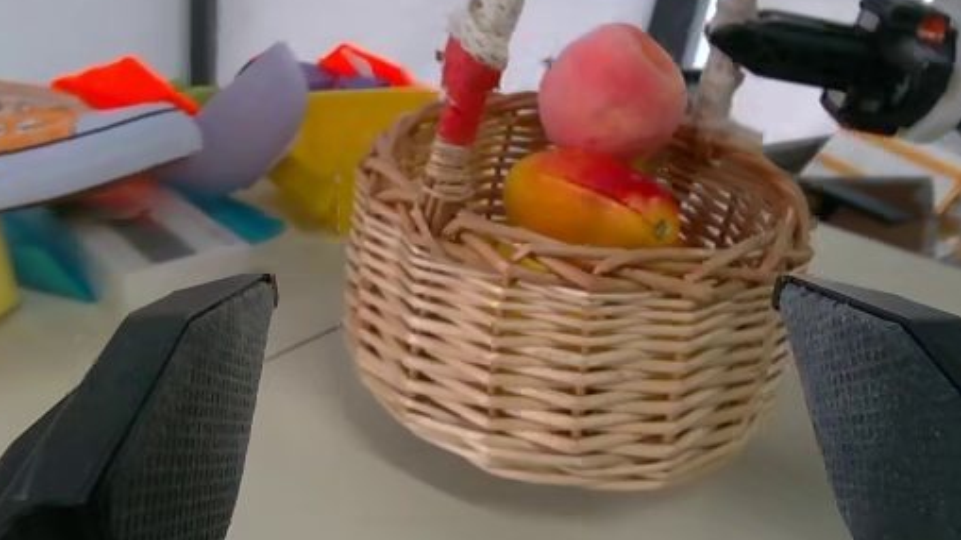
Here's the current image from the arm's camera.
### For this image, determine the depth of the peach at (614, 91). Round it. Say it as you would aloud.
thirty-three centimetres

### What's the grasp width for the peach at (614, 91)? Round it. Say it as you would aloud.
seven centimetres

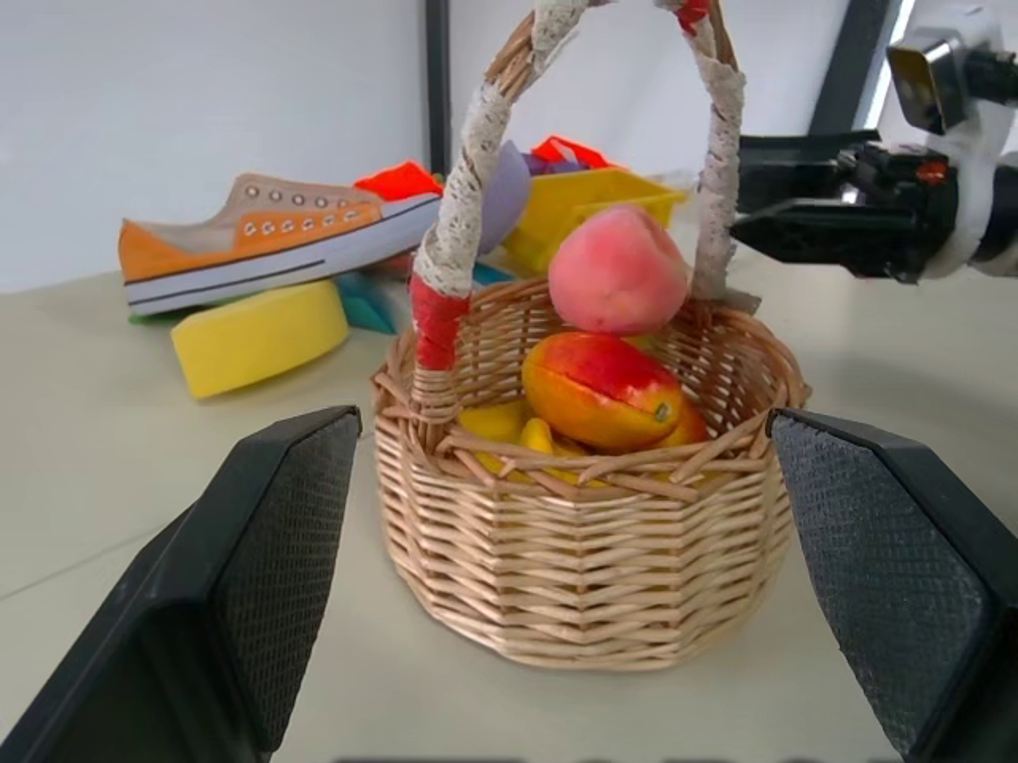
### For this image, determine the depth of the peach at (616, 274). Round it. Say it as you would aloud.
twenty-nine centimetres

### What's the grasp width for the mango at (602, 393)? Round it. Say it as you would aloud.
five centimetres

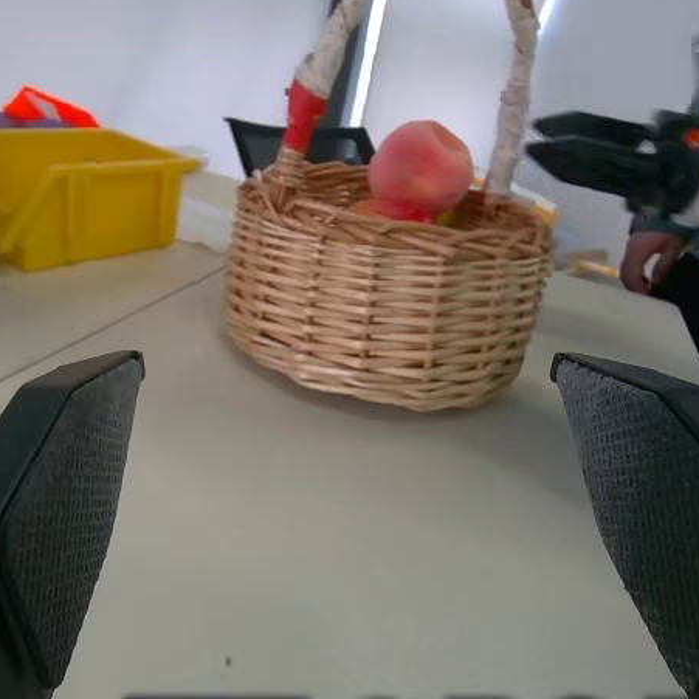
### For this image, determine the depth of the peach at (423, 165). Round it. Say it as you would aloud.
thirty-eight centimetres

